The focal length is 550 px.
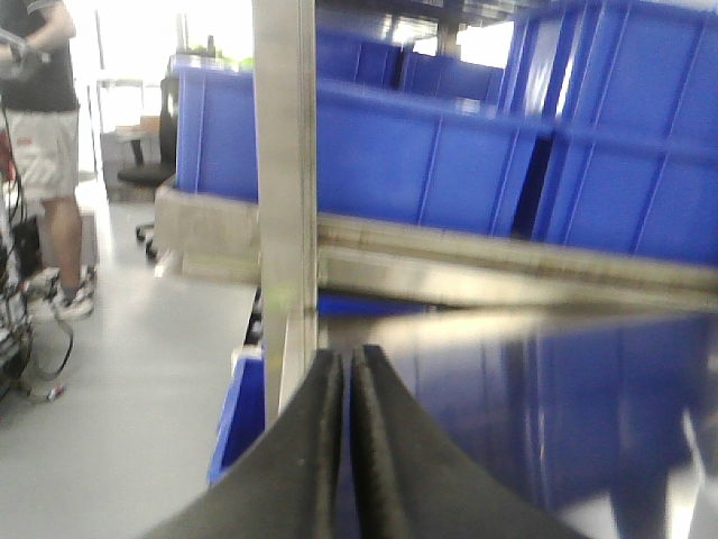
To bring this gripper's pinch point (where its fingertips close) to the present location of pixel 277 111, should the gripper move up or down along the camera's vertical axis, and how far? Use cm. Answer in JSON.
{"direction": "up", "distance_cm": 17.2}

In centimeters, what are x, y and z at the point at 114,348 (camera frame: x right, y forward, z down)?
(-93.2, 225.0, 41.0)

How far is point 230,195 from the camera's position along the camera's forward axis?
70.7 centimetres

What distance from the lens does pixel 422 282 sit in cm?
67.2

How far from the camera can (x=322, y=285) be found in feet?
2.154

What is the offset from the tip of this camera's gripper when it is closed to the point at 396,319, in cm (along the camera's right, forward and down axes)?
(5.9, 52.5, 5.5)

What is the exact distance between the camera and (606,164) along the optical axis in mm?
722

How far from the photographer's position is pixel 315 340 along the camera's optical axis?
58.9cm

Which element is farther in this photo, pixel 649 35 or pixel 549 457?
pixel 649 35

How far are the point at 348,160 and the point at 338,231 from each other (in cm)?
9.6

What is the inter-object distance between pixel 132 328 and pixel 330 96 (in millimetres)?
2034

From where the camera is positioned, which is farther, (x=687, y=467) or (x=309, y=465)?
(x=687, y=467)

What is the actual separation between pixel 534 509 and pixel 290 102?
1.812 feet

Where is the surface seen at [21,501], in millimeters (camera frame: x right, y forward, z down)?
(-850, 1462, 667)

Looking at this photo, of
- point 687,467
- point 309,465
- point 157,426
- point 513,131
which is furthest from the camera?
point 157,426

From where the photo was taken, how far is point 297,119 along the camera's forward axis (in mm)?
586

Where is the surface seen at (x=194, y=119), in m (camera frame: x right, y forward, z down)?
(-0.186, 0.685, -0.157)

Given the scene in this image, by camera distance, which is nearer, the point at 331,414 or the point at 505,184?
the point at 331,414

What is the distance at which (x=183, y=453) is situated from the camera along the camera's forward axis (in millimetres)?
1660

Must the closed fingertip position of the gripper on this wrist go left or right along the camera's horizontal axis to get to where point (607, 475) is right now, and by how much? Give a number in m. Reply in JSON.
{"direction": "right", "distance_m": 0.182}

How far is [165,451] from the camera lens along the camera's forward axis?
166.5 centimetres

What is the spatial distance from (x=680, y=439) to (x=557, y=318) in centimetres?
22.6

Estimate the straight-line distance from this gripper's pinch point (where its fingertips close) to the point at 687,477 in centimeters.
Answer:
37.8

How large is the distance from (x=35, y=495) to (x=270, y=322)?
1.266 m

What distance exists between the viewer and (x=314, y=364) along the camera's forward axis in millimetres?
108

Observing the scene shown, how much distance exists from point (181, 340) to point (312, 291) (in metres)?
1.821

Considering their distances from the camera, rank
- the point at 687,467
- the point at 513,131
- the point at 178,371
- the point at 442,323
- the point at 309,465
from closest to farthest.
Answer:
the point at 309,465 → the point at 687,467 → the point at 442,323 → the point at 513,131 → the point at 178,371
